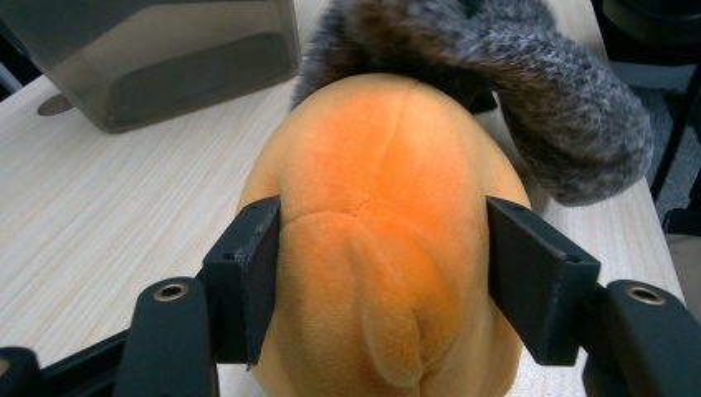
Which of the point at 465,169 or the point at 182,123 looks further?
the point at 182,123

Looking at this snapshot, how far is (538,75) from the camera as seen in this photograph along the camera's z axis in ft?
0.390

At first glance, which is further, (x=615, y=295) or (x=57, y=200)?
(x=57, y=200)

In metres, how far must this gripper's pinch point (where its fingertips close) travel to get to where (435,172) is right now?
0.033

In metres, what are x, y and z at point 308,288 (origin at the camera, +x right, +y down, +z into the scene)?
(-0.010, 0.020, 0.082)

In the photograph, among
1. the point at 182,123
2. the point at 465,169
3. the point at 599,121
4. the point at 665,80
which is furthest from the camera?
the point at 665,80

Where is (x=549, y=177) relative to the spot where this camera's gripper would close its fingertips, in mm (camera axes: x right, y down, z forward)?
(80, -17, 47)

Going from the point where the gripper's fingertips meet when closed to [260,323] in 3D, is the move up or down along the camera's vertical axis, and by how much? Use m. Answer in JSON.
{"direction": "down", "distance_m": 0.019}

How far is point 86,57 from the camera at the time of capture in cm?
27.1

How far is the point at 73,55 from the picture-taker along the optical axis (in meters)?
0.267

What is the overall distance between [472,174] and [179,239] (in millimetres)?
201

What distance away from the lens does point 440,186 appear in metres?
0.084

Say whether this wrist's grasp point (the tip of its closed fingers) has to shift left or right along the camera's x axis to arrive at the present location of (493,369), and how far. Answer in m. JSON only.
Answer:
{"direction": "right", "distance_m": 0.027}

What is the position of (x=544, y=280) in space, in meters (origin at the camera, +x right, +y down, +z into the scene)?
(0.038, 0.016, 0.070)

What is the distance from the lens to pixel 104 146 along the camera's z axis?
31.1 centimetres

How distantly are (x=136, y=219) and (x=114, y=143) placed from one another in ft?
0.349

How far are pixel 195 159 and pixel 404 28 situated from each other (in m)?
0.222

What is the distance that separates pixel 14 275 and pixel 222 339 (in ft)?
0.821

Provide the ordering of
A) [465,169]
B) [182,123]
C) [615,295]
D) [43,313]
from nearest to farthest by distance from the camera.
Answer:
[615,295] → [465,169] → [43,313] → [182,123]

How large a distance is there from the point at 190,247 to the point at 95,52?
176 millimetres

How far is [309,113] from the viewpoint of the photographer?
0.321ft

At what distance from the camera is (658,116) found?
1131 millimetres

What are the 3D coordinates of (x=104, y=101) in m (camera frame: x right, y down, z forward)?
(-0.206, -0.081, 0.298)

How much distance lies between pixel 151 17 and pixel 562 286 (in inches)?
12.36

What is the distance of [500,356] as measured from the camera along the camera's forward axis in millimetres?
93

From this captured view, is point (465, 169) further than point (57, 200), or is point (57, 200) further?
point (57, 200)

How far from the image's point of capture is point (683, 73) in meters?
1.127
